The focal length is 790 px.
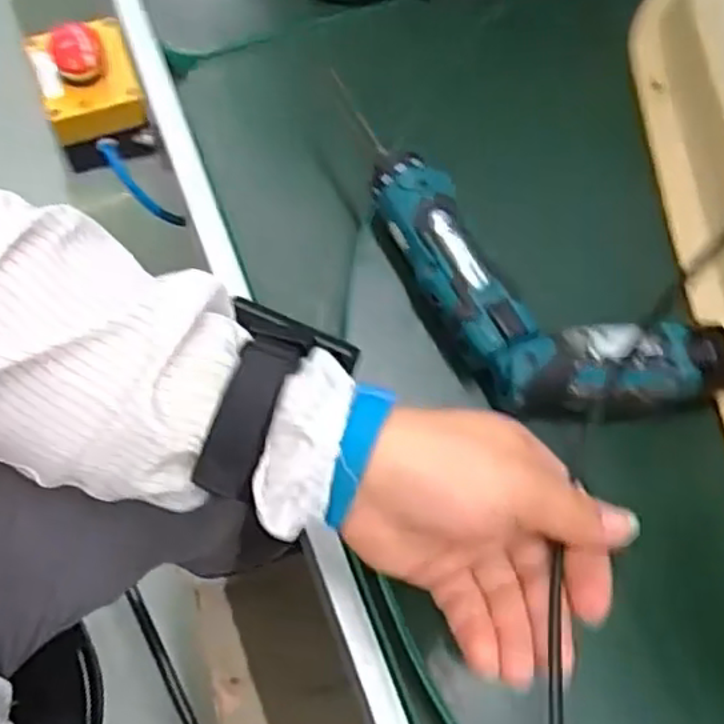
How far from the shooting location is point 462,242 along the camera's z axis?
441mm

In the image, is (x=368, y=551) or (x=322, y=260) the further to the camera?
(x=322, y=260)

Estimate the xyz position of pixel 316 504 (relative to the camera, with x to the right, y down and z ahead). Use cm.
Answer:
(-2.0, 6.1, 33.5)

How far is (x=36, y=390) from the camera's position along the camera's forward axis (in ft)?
1.054

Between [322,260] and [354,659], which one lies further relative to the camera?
[322,260]

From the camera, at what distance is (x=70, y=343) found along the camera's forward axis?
1.038 feet

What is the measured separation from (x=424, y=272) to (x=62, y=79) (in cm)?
31.8

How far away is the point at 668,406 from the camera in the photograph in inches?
17.58

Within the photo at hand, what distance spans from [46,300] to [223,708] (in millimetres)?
579

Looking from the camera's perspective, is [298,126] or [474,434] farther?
[298,126]

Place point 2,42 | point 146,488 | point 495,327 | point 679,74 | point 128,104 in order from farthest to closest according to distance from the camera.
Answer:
1. point 2,42
2. point 128,104
3. point 679,74
4. point 495,327
5. point 146,488

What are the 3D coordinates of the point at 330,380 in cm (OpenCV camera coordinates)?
(-1.4, 0.8, 33.3)

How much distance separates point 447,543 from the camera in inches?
13.33

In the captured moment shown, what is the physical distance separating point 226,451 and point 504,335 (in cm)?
17.6

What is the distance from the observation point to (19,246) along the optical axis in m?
0.325

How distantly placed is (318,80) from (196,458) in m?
0.296

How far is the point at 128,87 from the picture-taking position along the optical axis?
0.573 metres

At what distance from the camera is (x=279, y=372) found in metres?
0.342

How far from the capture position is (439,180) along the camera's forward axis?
452 millimetres

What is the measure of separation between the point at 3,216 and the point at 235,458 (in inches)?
5.66

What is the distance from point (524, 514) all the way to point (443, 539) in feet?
0.118

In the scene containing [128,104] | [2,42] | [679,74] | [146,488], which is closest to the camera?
[146,488]

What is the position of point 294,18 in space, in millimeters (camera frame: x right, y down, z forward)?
(-51, -258, 600)
